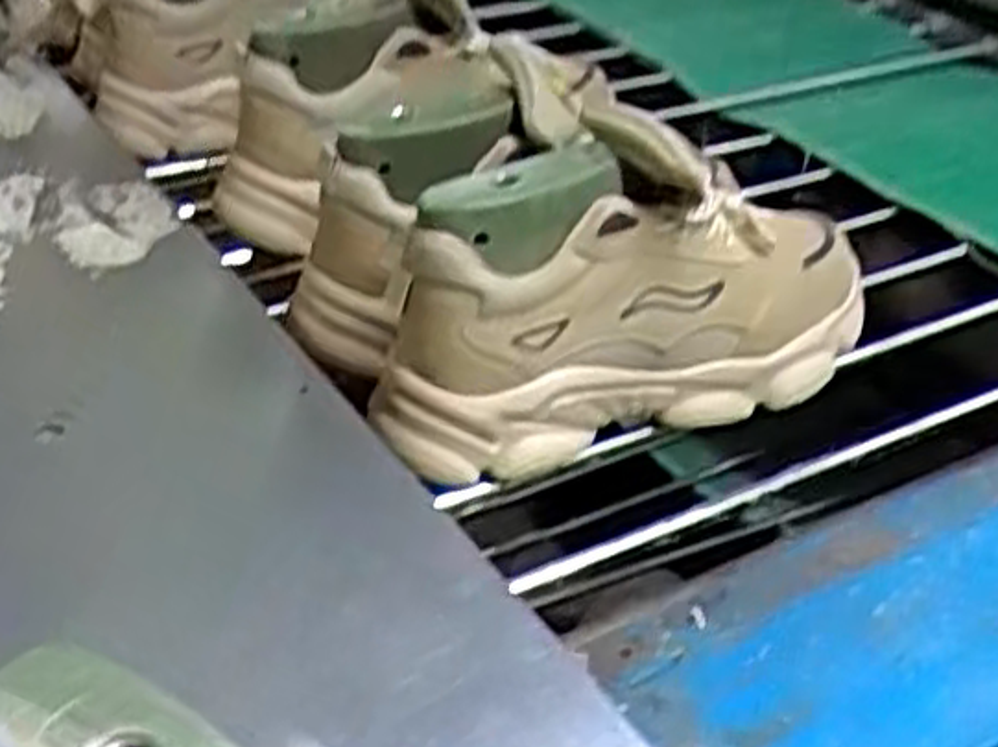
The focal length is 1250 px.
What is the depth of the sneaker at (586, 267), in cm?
65.1
